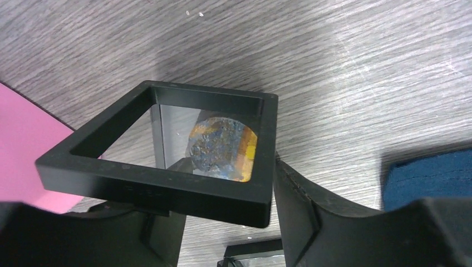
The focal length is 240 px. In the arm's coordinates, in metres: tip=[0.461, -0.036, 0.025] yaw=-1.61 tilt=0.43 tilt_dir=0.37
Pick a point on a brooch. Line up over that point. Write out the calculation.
Brooch: at (222, 147)
Where the gripper would land: (232, 158)
Offset right in the image ≈ 0.001 m
Offset up in the image ≈ 0.027 m
Image right, in the arm's axes = (cos(yaw), sin(yaw)) = (cos(-1.61), sin(-1.61)) = (-0.039, -0.999)
Image up, in the arm's axes = (-sin(yaw), cos(yaw)) = (0.999, -0.039)
Move = offset right * image right + offset up * image up = 0.001 * (-0.039, -0.999) + 0.027 * (0.999, -0.039) = (0.027, -0.002) m
New position = tip + move = (0.461, -0.036) + (0.027, -0.002) = (0.488, -0.038) m
Distance to move = sqrt(0.027^2 + (-0.002)^2) = 0.027 m
Lined up to begin with (within 0.02 m)? 0.027 >= 0.02, so no
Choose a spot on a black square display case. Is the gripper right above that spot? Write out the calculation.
Black square display case: at (167, 189)
Where the gripper would land: (232, 158)
Offset right in the image ≈ -0.005 m
Offset up in the image ≈ 0.039 m (measured parallel to the ground, though from here the point appears below the landing spot)
Image right, in the arm's axes = (cos(yaw), sin(yaw)) = (cos(-1.61), sin(-1.61)) = (-0.039, -0.999)
Image up, in the arm's axes = (-sin(yaw), cos(yaw)) = (0.999, -0.039)
Move = offset right * image right + offset up * image up = -0.005 * (-0.039, -0.999) + 0.039 * (0.999, -0.039) = (0.039, 0.003) m
New position = tip + move = (0.461, -0.036) + (0.039, 0.003) = (0.500, -0.033) m
Distance to move = sqrt(0.039^2 + 0.003^2) = 0.039 m
Lined up (within 0.02 m)? 0.039 >= 0.02, so no
